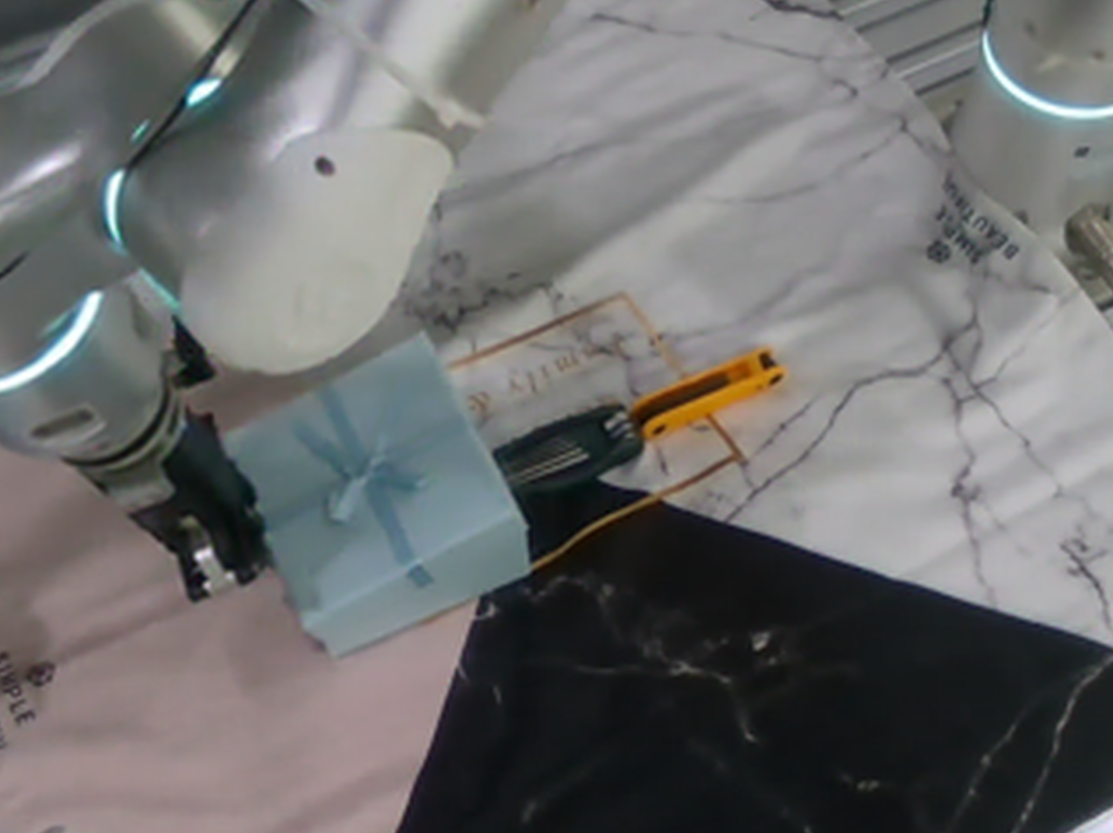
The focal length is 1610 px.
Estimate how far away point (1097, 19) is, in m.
1.007
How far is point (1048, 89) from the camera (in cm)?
106.8
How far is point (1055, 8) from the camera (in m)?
1.015
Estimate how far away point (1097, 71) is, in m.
1.044
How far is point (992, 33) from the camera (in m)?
1.087
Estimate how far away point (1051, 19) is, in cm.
102.2
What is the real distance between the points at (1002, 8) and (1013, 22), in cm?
1.5
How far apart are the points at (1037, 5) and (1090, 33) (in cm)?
3.8
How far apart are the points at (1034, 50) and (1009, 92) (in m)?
0.046
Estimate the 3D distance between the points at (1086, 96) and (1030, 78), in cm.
3.8
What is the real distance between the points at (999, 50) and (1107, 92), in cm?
7.7
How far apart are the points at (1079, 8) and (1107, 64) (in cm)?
5.1
